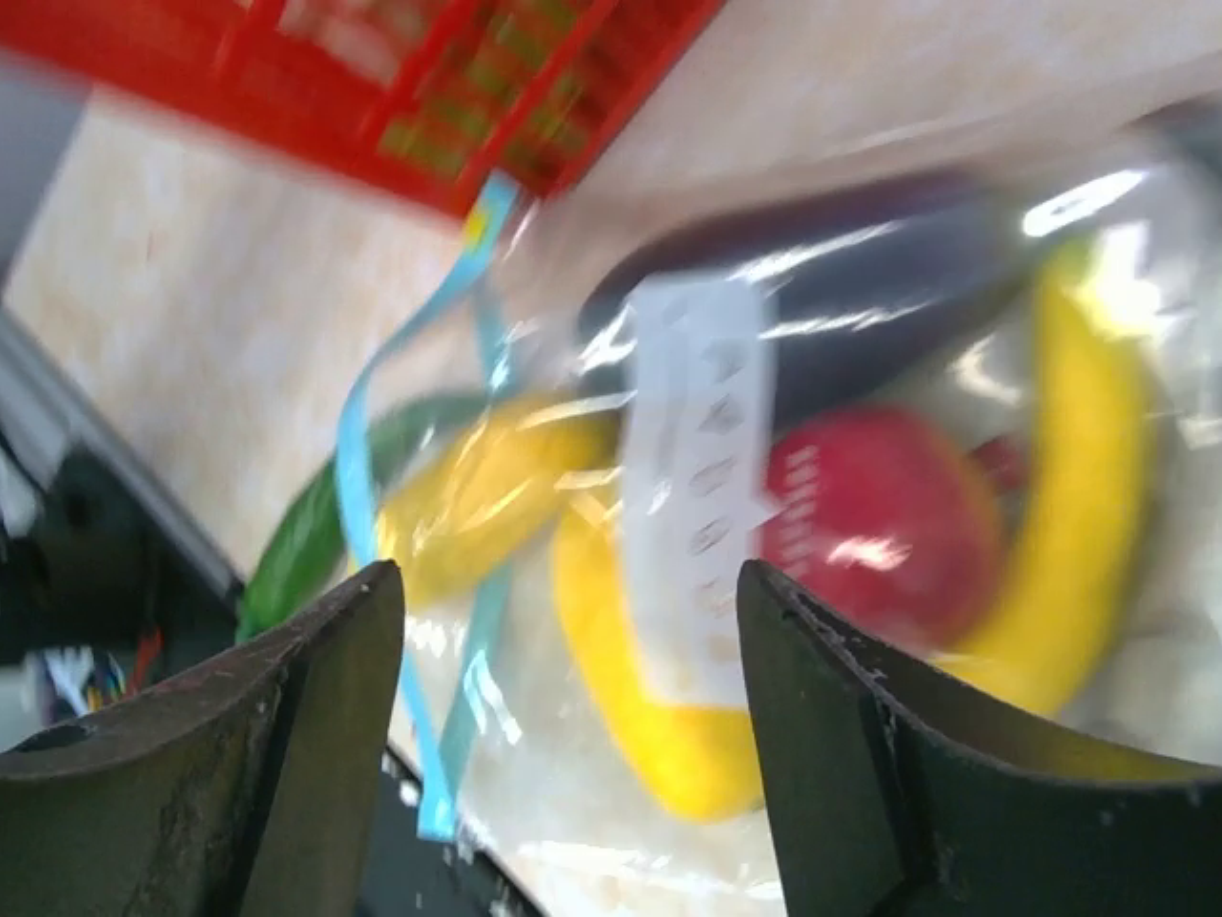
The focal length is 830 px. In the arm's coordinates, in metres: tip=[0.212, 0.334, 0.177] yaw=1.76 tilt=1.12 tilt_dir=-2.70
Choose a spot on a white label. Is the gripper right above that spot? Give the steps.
White label: pixel (695, 447)
Where the gripper would land: (710, 592)
Offset right in the image ~ -0.001 m
Offset up in the image ~ 0.038 m
Image right, in the arm's axes = (cos(yaw), sin(yaw)) = (cos(1.76), sin(1.76)) = (-0.188, 0.982)
Image up, in the arm's axes = (-sin(yaw), cos(yaw)) = (-0.982, -0.188)
Move = offset right * image right + offset up * image up = -0.001 * (-0.188, 0.982) + 0.038 * (-0.982, -0.188) = (-0.037, -0.008) m
New position = tip + move = (0.212, 0.334) + (-0.037, -0.008) = (0.175, 0.326) m
Distance to move = sqrt((-0.037)**2 + (-0.008)**2) = 0.038 m
Lined up (within 0.02 m)? 0.038 >= 0.02, so no
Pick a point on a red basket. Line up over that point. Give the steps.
Red basket: pixel (421, 94)
Where the gripper would land: (710, 592)
Offset right in the image ~ -0.075 m
Offset up in the image ~ 0.148 m
Image right, in the arm's axes = (cos(yaw), sin(yaw)) = (cos(1.76), sin(1.76)) = (-0.188, 0.982)
Image up, in the arm's axes = (-sin(yaw), cos(yaw)) = (-0.982, -0.188)
Move = offset right * image right + offset up * image up = -0.075 * (-0.188, 0.982) + 0.148 * (-0.982, -0.188) = (-0.131, -0.101) m
New position = tip + move = (0.212, 0.334) + (-0.131, -0.101) = (0.081, 0.233) m
Distance to move = sqrt((-0.131)**2 + (-0.101)**2) = 0.165 m
Lined up before the move (within 0.02 m)? 0.165 >= 0.02, so no
